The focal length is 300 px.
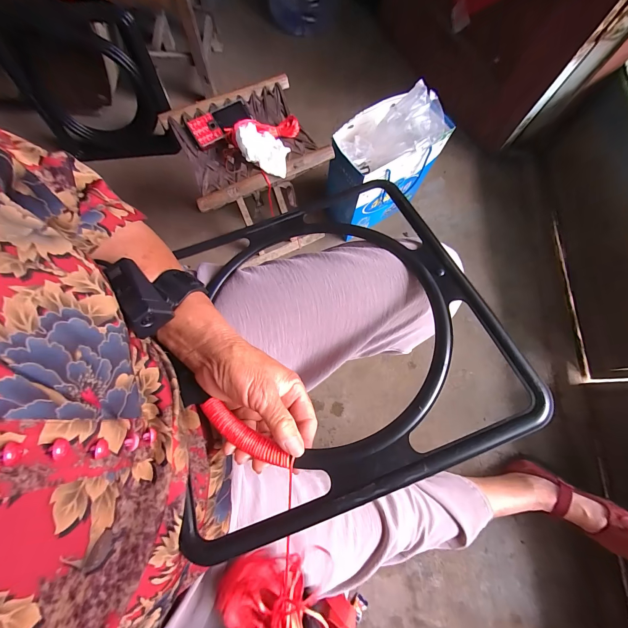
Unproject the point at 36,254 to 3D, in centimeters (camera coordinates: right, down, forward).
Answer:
(-17.9, -3.8, 19.5)

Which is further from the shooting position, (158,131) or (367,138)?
(158,131)

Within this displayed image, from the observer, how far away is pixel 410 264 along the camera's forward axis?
33.2cm

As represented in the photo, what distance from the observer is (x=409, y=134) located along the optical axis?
63.8 centimetres

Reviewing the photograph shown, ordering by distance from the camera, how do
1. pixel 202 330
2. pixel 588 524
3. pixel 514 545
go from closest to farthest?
pixel 202 330 < pixel 588 524 < pixel 514 545

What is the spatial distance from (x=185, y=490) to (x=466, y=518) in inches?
21.10

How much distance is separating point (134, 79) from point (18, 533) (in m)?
1.065

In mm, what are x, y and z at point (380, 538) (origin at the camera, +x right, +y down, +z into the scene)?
(96, 326, 440)

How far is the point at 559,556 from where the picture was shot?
27.64 inches

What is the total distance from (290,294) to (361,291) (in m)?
0.078

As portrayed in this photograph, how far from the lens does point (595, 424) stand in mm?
752

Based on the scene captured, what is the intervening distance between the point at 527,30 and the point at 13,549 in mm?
1198

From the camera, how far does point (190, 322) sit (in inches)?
10.92

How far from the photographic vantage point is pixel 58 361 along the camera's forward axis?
7.21 inches

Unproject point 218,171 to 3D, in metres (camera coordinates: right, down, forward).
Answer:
(-0.187, -0.280, 0.593)

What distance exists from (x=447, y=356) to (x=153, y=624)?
33.9 centimetres

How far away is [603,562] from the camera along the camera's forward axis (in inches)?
26.11

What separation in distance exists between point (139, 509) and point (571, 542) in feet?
3.096

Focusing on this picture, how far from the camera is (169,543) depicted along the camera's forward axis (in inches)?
9.06

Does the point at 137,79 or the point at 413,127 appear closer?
the point at 413,127

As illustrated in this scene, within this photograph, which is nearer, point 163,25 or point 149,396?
point 149,396

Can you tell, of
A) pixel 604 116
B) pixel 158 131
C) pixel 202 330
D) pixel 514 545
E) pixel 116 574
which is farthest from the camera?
pixel 158 131

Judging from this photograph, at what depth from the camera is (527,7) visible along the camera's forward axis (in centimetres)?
70.5
